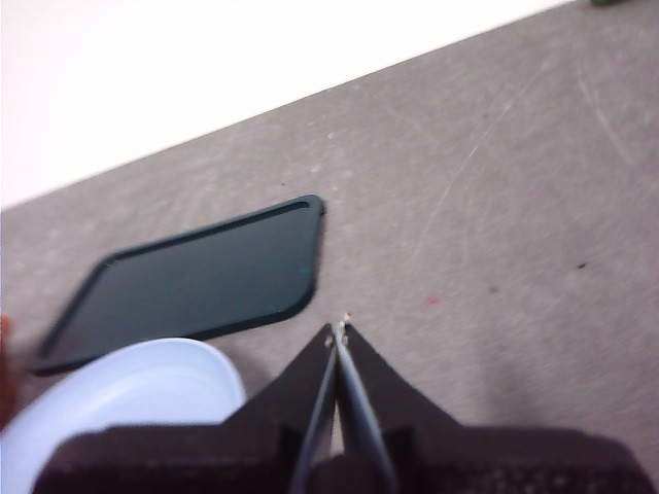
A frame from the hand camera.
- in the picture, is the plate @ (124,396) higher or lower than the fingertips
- The plate @ (124,396) is lower in the picture.
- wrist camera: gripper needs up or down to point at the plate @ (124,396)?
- Down from the camera's view.
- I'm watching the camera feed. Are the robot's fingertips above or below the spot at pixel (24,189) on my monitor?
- The robot's fingertips appear below the spot at pixel (24,189) in the image.
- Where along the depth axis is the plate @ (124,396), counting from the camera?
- Roughly 33.4 cm from the viewpoint.
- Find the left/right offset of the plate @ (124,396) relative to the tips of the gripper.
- Just about 15.2 cm left.
